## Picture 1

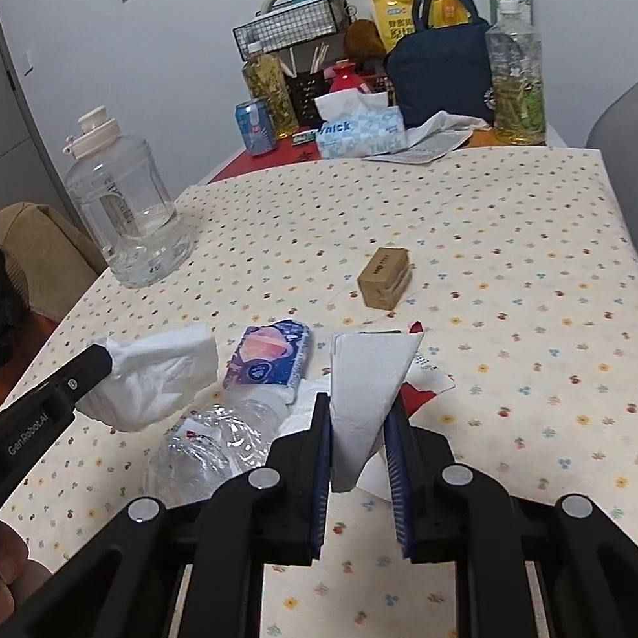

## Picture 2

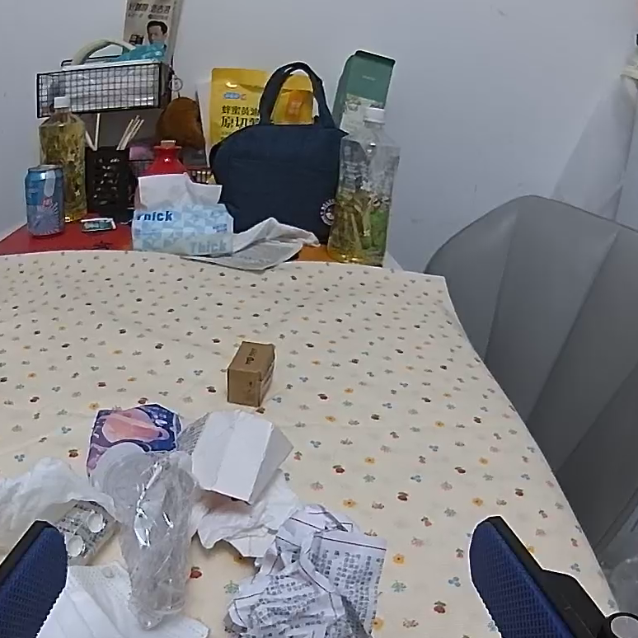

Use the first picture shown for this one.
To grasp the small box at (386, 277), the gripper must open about forty millimetres.
